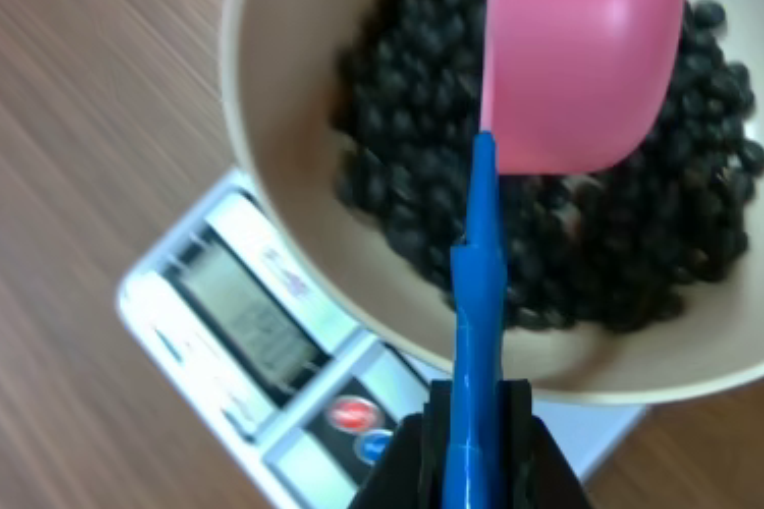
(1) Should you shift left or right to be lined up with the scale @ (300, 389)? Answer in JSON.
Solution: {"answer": "left"}
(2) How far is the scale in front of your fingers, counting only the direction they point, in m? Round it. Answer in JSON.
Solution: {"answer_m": 0.10}
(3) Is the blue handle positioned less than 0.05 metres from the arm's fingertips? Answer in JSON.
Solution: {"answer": true}
